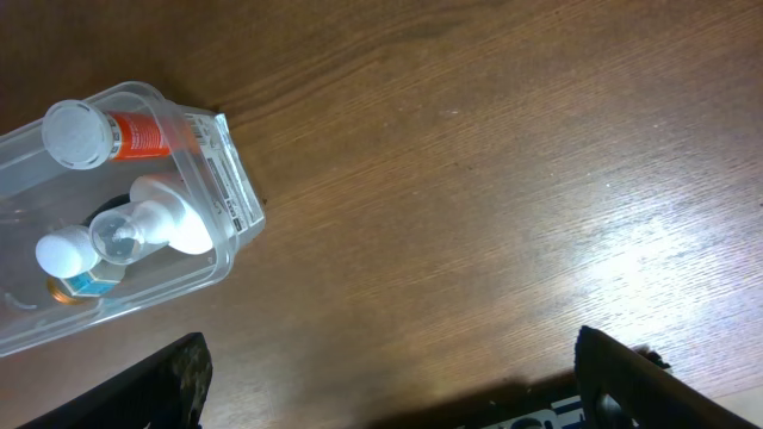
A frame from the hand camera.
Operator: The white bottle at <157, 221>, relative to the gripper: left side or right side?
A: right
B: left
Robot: B: left
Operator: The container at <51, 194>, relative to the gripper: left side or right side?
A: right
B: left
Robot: B: left
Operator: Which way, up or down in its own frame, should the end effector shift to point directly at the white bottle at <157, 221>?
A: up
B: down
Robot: B: down
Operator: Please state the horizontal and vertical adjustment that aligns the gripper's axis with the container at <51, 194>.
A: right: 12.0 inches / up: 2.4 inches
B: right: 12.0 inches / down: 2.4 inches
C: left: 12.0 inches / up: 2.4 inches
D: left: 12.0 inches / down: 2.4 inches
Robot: D: left: 12.0 inches / down: 2.4 inches
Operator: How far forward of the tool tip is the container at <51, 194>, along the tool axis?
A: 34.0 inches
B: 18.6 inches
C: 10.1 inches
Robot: C: 10.1 inches
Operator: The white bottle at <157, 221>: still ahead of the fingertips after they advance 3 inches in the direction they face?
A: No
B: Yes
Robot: B: Yes
